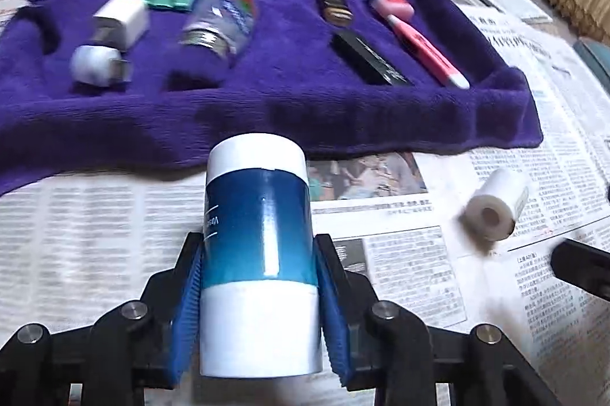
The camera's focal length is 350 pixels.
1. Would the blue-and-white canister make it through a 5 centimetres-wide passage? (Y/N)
Y
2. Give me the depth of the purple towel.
13.7 centimetres
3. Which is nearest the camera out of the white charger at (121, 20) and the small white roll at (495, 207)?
The small white roll
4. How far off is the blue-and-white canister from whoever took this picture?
8.7 centimetres
